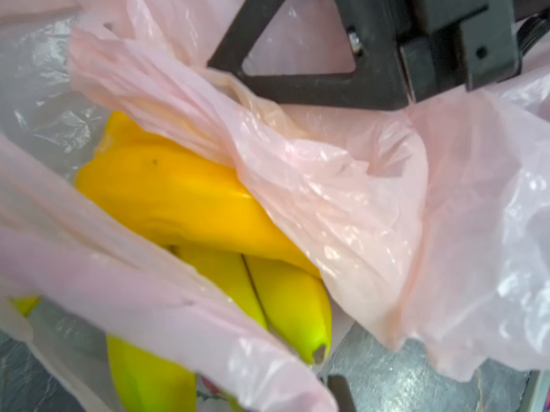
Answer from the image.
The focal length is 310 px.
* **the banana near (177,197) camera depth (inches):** 3.5
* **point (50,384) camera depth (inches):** 7.5
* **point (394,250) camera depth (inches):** 3.1
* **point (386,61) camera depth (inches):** 3.5
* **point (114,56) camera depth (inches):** 3.8
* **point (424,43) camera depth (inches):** 3.4
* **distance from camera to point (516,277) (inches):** 2.6
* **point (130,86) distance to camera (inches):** 3.8
